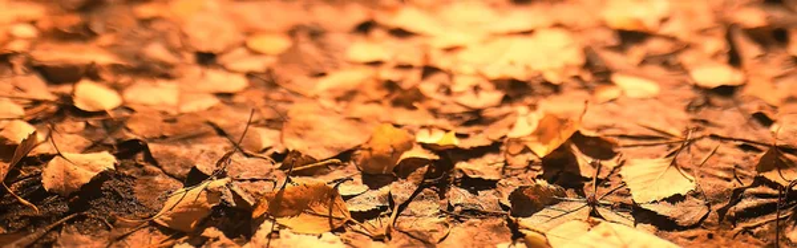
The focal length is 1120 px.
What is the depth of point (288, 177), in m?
0.655
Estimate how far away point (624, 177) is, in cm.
66.1
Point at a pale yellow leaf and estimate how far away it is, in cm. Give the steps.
Position in the image: (655, 179)
Opposite edges: (620, 174), (694, 182)
Apparent span = √((694 − 620)² + (182 − 174)²) = 74 px
Real span ≈ 4.3 cm
Depth = focal length × real span / apparent span = 1120 × 4.3 / 74 = 65.1 cm
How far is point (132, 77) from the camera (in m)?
0.602
